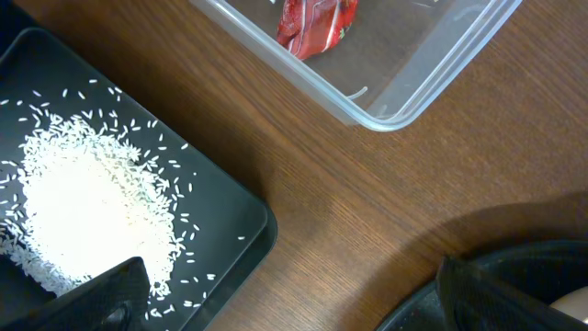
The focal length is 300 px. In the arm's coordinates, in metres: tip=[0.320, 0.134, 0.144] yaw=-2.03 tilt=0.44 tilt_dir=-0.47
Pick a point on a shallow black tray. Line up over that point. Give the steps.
Shallow black tray: at (41, 67)
Where the gripper would land: (292, 203)
Offset right in the picture: about -0.202 m
Offset up in the picture: about 0.108 m
Picture right, in the arm's axes = (cos(yaw), sin(yaw)) = (cos(-2.03), sin(-2.03)) = (-0.443, -0.896)
Picture up, in the arm's axes = (-sin(yaw), cos(yaw)) = (0.896, -0.443)
Move = offset right * picture right + offset up * picture up = -0.202 * (-0.443, -0.896) + 0.108 * (0.896, -0.443) = (0.186, 0.133) m
Goal = tip + move = (0.320, 0.134) + (0.186, 0.133) = (0.506, 0.267) m
Distance to move = sqrt(0.186^2 + 0.133^2) = 0.229 m
Lined up to begin with (within 0.02 m)? 0.229 >= 0.02, so no
